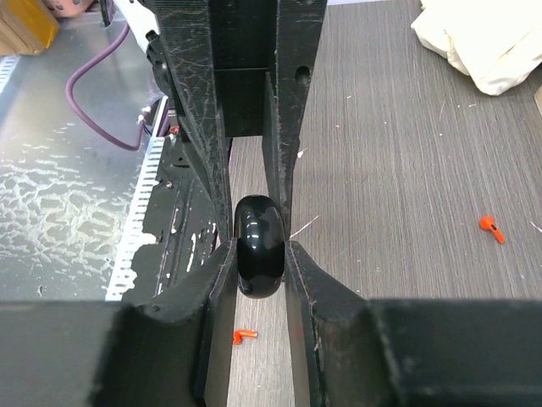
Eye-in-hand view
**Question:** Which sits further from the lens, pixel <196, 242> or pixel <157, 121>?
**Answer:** Pixel <157, 121>.

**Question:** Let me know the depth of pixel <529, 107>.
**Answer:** 43.5 cm.

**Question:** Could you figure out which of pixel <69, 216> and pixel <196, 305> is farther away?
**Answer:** Pixel <69, 216>.

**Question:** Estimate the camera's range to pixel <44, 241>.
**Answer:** 45.7 cm.

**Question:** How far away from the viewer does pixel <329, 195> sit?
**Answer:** 42.5 cm.

